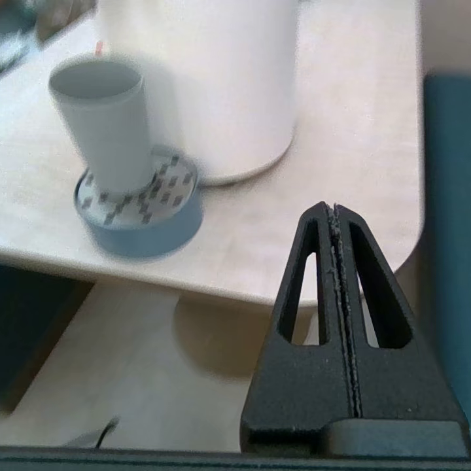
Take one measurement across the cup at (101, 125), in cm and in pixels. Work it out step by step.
Real size ≈ 6.7 cm
Edge pixels: (73, 140), (145, 105)
Apparent size = √((145 - 73)² + (140 - 105)²) = 80 px
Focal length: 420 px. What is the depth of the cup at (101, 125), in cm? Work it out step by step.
Depth = focal length × real size / apparent size = 420 × 6.7 / 80 = 35.2 cm
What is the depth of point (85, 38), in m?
0.751
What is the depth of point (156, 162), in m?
0.448
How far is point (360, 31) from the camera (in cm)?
78.8
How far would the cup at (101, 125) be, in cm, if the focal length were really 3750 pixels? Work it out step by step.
Depth = focal length × real size / apparent size = 3750 × 6.7 / 80 = 314.1 cm
